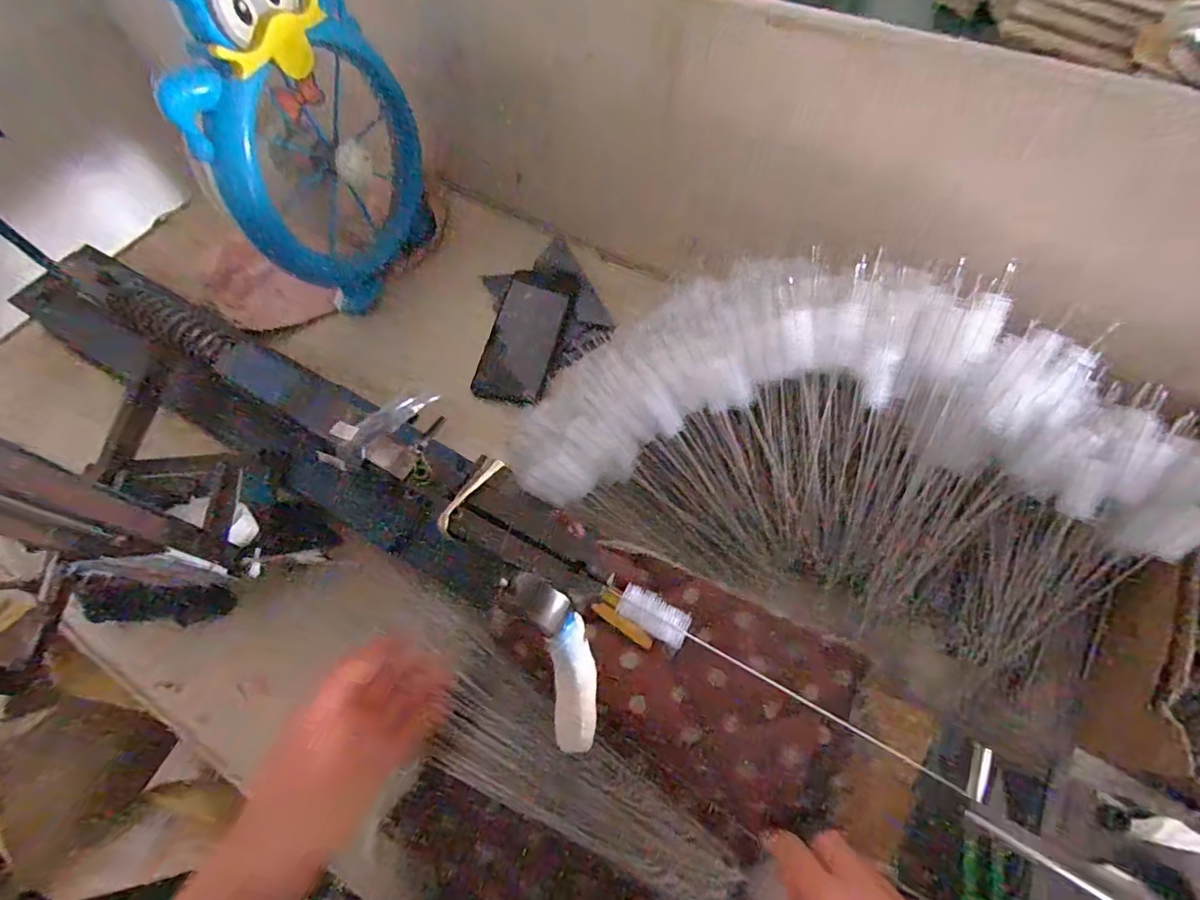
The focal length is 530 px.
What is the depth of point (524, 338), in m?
0.569
